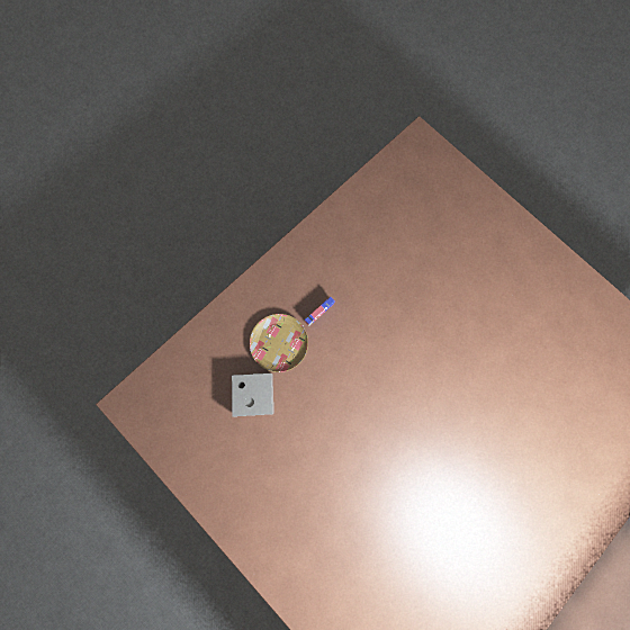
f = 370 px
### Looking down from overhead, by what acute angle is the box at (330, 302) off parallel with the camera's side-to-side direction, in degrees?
43

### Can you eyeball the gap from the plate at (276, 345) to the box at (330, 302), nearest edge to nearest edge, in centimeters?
1

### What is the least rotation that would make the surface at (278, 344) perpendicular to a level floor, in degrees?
90

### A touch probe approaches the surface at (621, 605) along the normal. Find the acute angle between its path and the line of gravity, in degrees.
90

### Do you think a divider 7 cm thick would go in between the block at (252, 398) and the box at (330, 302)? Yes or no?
yes

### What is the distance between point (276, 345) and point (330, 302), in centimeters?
17

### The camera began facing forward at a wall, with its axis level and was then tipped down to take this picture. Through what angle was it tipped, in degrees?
78

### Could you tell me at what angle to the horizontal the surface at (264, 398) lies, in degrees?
0

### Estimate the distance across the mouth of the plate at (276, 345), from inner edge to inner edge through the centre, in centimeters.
14

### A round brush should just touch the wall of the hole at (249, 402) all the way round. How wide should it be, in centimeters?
2

